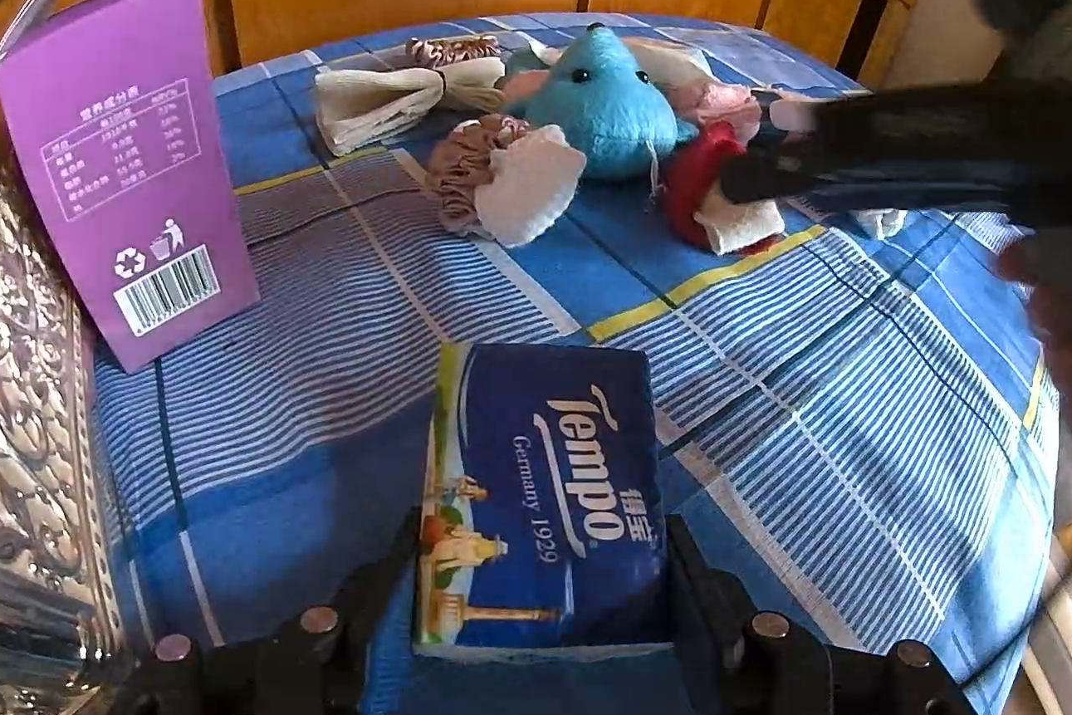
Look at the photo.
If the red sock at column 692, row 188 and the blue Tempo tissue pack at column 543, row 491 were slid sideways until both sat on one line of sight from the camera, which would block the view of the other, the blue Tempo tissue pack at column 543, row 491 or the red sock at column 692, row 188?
the blue Tempo tissue pack
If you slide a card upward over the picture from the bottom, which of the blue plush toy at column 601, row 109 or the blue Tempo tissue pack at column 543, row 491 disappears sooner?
the blue Tempo tissue pack
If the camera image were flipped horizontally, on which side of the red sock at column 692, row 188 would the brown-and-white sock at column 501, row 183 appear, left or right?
right
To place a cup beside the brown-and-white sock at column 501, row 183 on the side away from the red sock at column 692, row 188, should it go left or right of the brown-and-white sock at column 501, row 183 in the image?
left
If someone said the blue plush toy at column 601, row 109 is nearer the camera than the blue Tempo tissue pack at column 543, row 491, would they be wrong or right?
wrong
